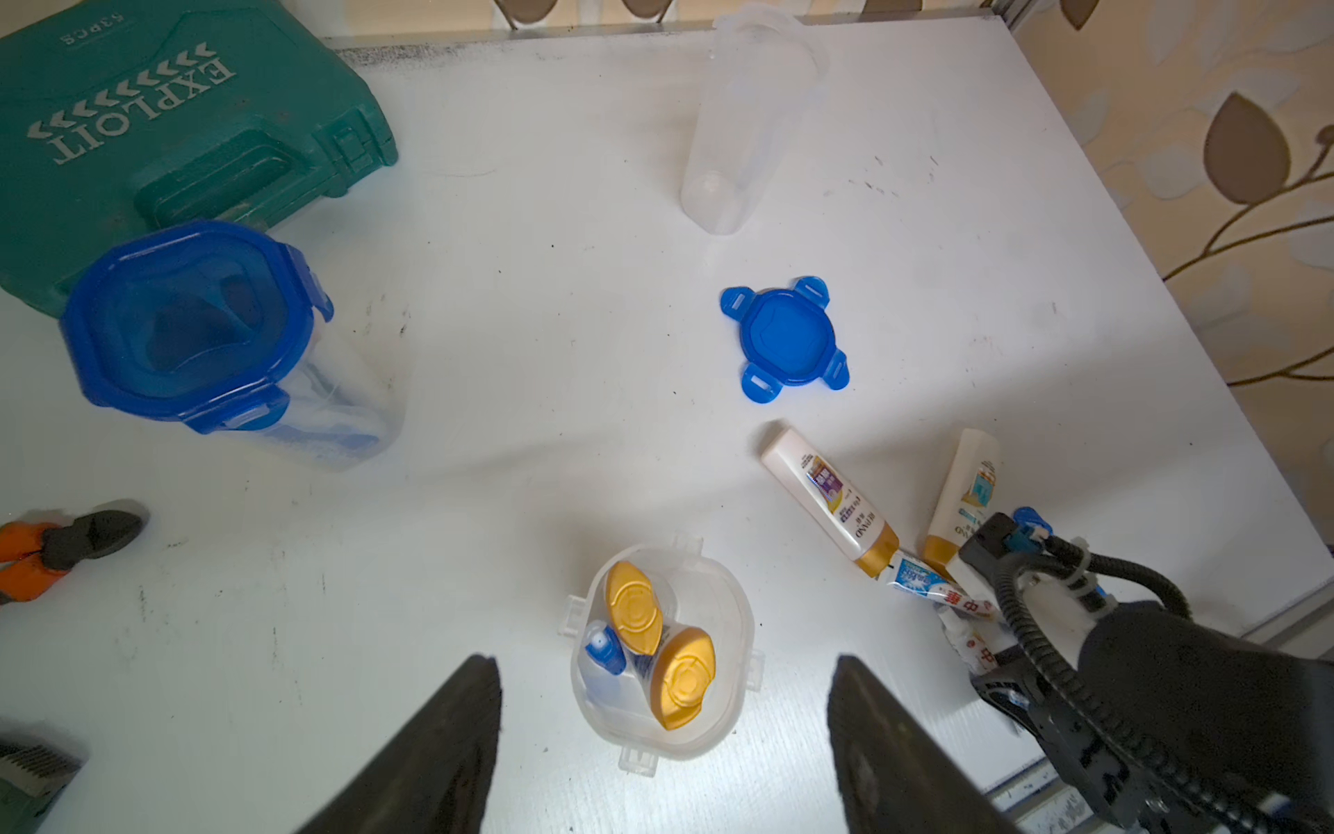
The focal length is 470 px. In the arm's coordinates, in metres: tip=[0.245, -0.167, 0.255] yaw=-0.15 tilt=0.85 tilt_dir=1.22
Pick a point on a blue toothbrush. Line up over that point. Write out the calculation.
Blue toothbrush: pixel (604, 646)
Going straight down, the gripper lands at: (605, 638)
Offset right in the picture ≈ -0.001 m
Offset up in the picture ≈ -0.003 m
Picture right, in the arm's axes = (cos(yaw), sin(yaw)) = (cos(-0.15), sin(-0.15)) = (0.989, -0.149)
Picture up, in the arm's axes = (-sin(yaw), cos(yaw)) = (0.149, 0.989)
Move = offset right × picture right + offset up × picture up = -0.001 × (0.989, -0.149) + (-0.003) × (0.149, 0.989) = (-0.001, -0.003) m
New position = tip + move = (0.245, -0.167) + (-0.001, -0.003) = (0.244, -0.170) m
Distance to move = √((-0.001)² + (-0.003)²) = 0.003 m
Lined up before moving (within 0.02 m)? 0.003 < 0.02, so yes
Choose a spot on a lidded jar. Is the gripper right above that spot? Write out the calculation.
Lidded jar: pixel (194, 317)
Going straight down, the gripper lands at: (605, 638)
Offset right in the picture ≈ -0.198 m
Offset up in the picture ≈ 0.132 m
Picture right, in the arm's axes = (cos(yaw), sin(yaw)) = (cos(-0.15), sin(-0.15)) = (0.989, -0.149)
Picture up, in the arm's axes = (-sin(yaw), cos(yaw)) = (0.149, 0.989)
Move = offset right × picture right + offset up × picture up = -0.198 × (0.989, -0.149) + 0.132 × (0.149, 0.989) = (-0.176, 0.160) m
New position = tip + move = (0.245, -0.167) + (-0.176, 0.160) = (0.069, -0.007) m
Distance to move = √((-0.176)² + 0.160²) = 0.238 m
Lined up (within 0.02 m)? 0.238 ≥ 0.02, so no
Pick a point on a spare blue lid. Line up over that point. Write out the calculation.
Spare blue lid: pixel (786, 337)
Going straight down, the gripper lands at: (605, 638)
Offset right in the picture ≈ 0.157 m
Offset up in the picture ≈ 0.215 m
Picture right, in the arm's axes = (cos(yaw), sin(yaw)) = (cos(-0.15), sin(-0.15)) = (0.989, -0.149)
Picture up, in the arm's axes = (-sin(yaw), cos(yaw)) = (0.149, 0.989)
Move = offset right × picture right + offset up × picture up = 0.157 × (0.989, -0.149) + 0.215 × (0.149, 0.989) = (0.187, 0.189) m
New position = tip + move = (0.245, -0.167) + (0.187, 0.189) = (0.432, 0.022) m
Distance to move = √(0.187² + 0.189²) = 0.266 m
Lined up before moving (within 0.02 m)? 0.266 ≥ 0.02, so no
